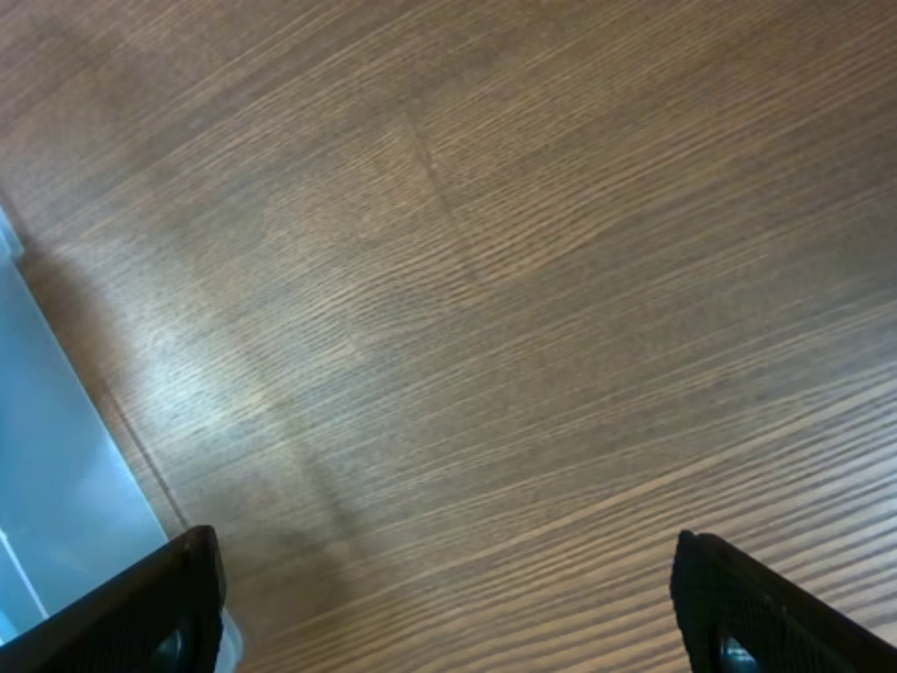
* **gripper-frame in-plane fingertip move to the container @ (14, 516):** Left by 7.9 inches / down by 4.4 inches.
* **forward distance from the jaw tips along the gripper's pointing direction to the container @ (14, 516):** 5.3 inches.
